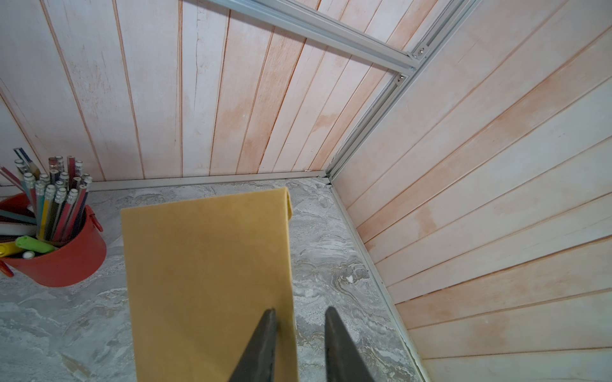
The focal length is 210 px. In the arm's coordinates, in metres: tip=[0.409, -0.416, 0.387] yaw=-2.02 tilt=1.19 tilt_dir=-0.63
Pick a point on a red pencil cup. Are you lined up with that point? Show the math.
Red pencil cup: at (60, 268)
Spot straight below the gripper: (300, 316)
Error right in the picture: about -0.224 m
Error up in the picture: about 0.092 m
Picture right, in the arm's axes = (cos(yaw), sin(yaw)) = (cos(-2.02), sin(-2.02)) = (-0.434, -0.901)
Picture up, in the arm's axes = (-sin(yaw), cos(yaw)) = (0.901, -0.434)
Move = error right * picture right + error up * picture up = -0.224 * (-0.434, -0.901) + 0.092 * (0.901, -0.434) = (0.180, 0.162) m
Target = tip + move = (0.409, -0.416) + (0.180, 0.162) = (0.589, -0.254) m
Distance to move = sqrt(0.180^2 + 0.162^2) = 0.242 m
Lined up (within 0.02 m)? 0.242 >= 0.02, so no
